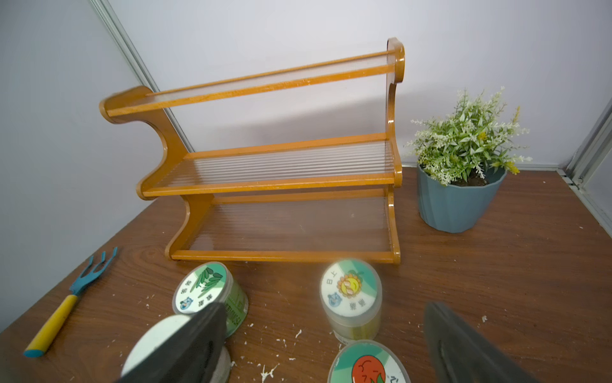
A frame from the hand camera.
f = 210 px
What's the camera depth reading for the shelf @ column 271, row 181 (millimetres)? A rough figure will do. Leave out the unit.
Answer: 367
Tell me the distance from the viewpoint to point column 399, row 45. Give it in millimetres. A rough figure will do. Leave out the unit.
Answer: 277
Which sits in front relative to the camera, point column 381, row 149 or point column 354, row 279?
Answer: point column 354, row 279
Please report the distance between the lens and point column 255, row 237. Give it in millimetres. A rough figure will do. Leave out the unit.
Answer: 499
